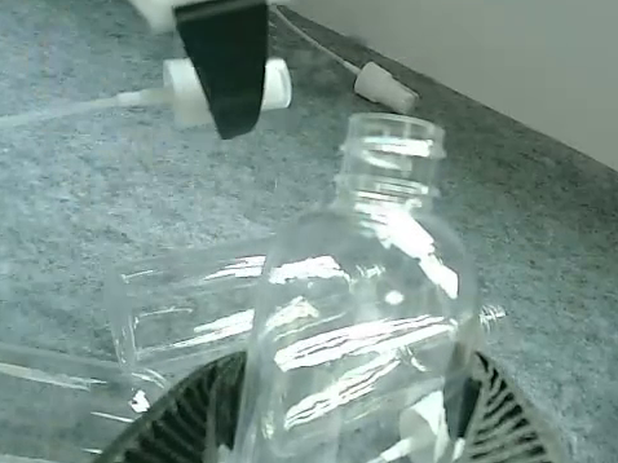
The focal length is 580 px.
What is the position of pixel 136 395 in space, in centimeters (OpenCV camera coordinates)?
(-6.1, 5.8, 20.7)

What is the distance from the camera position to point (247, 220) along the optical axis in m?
0.287

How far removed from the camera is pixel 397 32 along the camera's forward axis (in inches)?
17.79

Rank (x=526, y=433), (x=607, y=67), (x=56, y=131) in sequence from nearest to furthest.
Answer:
(x=526, y=433), (x=56, y=131), (x=607, y=67)

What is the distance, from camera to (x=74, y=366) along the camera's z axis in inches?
8.28

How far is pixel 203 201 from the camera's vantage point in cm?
29.1

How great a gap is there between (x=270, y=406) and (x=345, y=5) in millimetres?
401

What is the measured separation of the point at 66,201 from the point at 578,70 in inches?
12.99

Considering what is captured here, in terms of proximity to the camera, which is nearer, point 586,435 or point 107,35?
point 586,435

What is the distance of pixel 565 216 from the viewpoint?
349 millimetres

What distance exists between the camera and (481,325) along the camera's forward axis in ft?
0.867

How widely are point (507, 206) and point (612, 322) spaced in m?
0.090

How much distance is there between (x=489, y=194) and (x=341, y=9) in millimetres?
210

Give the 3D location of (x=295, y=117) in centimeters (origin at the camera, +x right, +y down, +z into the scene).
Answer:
(-0.8, -7.1, 36.8)

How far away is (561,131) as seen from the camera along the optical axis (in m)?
0.416

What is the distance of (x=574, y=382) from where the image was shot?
25.3cm

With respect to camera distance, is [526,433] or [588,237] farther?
[588,237]
